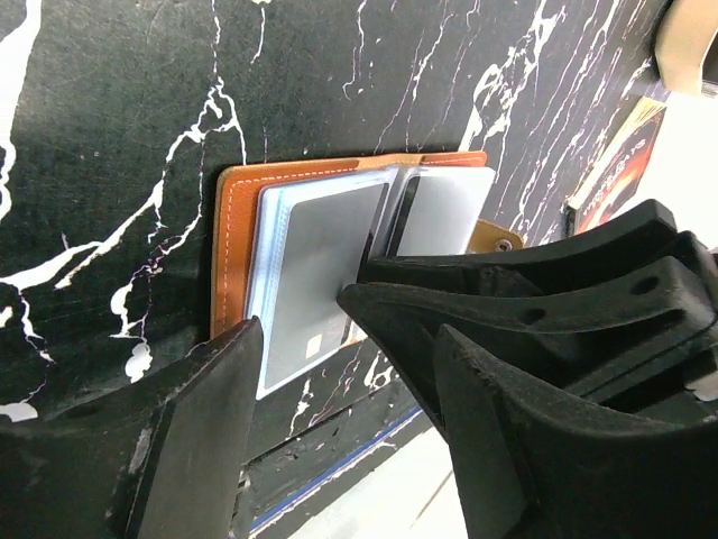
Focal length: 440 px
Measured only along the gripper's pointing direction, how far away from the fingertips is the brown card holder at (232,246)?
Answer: 1.2 centimeters
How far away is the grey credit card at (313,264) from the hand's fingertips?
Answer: 3.1 centimeters
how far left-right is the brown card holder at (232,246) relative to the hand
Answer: Left 3.5 centimeters
